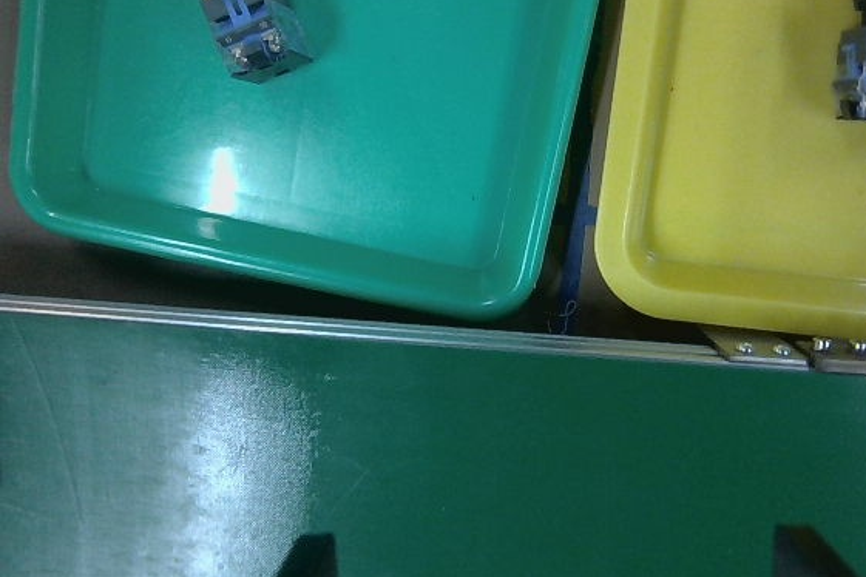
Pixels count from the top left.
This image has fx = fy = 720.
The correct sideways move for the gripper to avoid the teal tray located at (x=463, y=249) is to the right.
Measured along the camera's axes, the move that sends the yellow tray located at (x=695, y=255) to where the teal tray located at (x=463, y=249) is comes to 112 millimeters left, 3 millimeters up and 6 millimeters forward.
